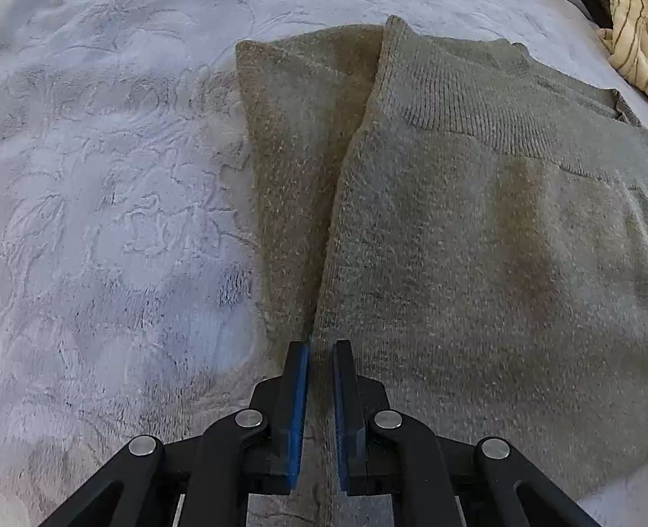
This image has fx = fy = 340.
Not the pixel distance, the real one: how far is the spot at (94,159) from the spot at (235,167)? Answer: 7.3 cm
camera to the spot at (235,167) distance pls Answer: 15.0 cm
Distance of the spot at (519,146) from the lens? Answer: 15.8 cm
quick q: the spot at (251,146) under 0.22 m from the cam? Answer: yes
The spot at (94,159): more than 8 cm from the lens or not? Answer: yes
